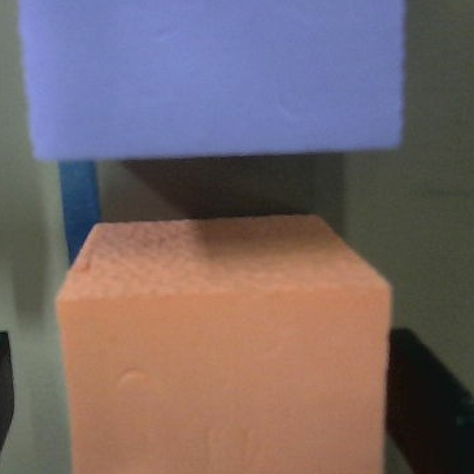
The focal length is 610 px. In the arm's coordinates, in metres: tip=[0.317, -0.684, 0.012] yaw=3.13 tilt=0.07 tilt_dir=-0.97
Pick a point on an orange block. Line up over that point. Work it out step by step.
Orange block: at (224, 340)
Where the gripper would land: (193, 344)
Gap right in the image ≈ 0.005 m
Gap up in the image ≈ 0.021 m
Image right, in the arm's axes = (cos(yaw), sin(yaw)) = (cos(3.13), sin(3.13)) = (-1.000, 0.012)
Image up, in the arm's axes = (-sin(yaw), cos(yaw)) = (-0.012, -1.000)
Move = gap right × image right + gap up × image up = 0.005 × (-1.000, 0.012) + 0.021 × (-0.012, -1.000) = (-0.005, -0.021) m
New position = tip + move = (0.317, -0.684) + (-0.005, -0.021) = (0.312, -0.705) m
Length of the move = √((-0.005)² + (-0.021)²) = 0.022 m
Lined up already (within 0.02 m)? 0.022 ≥ 0.02, so no
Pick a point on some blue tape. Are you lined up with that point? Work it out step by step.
Blue tape: at (79, 182)
Where the gripper would land: (193, 344)
Gap right in the image ≈ -0.030 m
Gap up in the image ≈ 0.043 m
Image right, in the arm's axes = (cos(yaw), sin(yaw)) = (cos(3.13), sin(3.13)) = (-1.000, 0.012)
Image up, in the arm's axes = (-sin(yaw), cos(yaw)) = (-0.012, -1.000)
Move = gap right × image right + gap up × image up = -0.030 × (-1.000, 0.012) + 0.043 × (-0.012, -1.000) = (0.029, -0.043) m
New position = tip + move = (0.317, -0.684) + (0.029, -0.043) = (0.346, -0.727) m
Length of the move = √(0.029² + (-0.043)²) = 0.052 m
Lined up (within 0.02 m)? 0.052 ≥ 0.02, so no
